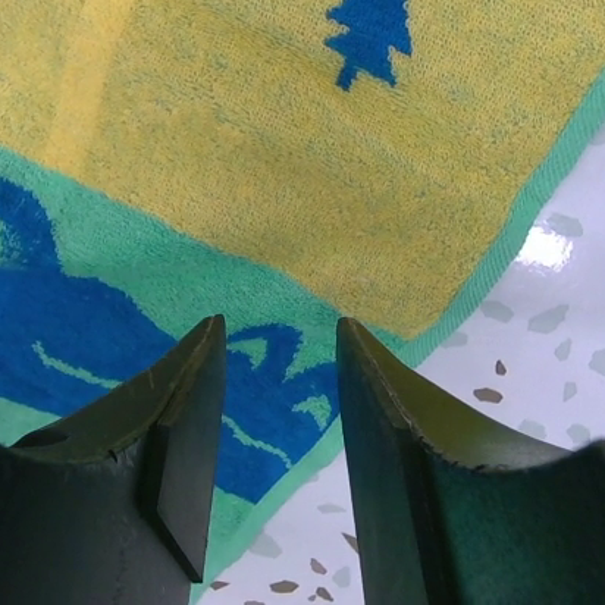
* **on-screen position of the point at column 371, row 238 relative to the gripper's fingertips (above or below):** above
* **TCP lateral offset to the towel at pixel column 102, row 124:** left: 6.0 centimetres
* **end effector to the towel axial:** 7.7 centimetres
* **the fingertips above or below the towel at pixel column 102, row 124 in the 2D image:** below
